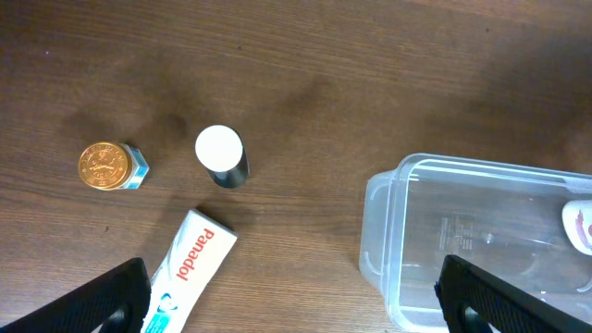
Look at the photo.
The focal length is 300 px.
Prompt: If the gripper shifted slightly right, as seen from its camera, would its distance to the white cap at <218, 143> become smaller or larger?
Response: larger

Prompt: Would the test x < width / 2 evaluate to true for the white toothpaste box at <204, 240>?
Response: yes

